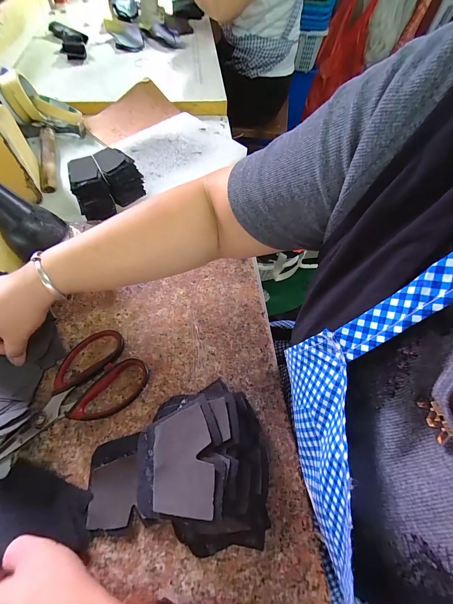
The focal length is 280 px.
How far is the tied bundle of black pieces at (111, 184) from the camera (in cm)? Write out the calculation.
Edges: (72, 194), (135, 165)
True size ≈ 11.7 cm
Size in pixels = √((135 − 72)² + (194 − 165)²) = 69 px
Distance from the camera = focal length × true size ÷ size in pixels = 280 × 11.7 ÷ 69 = 47.5 cm
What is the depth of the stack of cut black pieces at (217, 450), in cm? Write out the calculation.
Edges: (210, 384), (210, 556)
True size ≈ 16.8 cm
Size in pixels = 556 − 384 = 172 px
Distance from the camera = focal length × true size ÷ size in pixels = 280 × 16.8 ÷ 172 = 27.3 cm
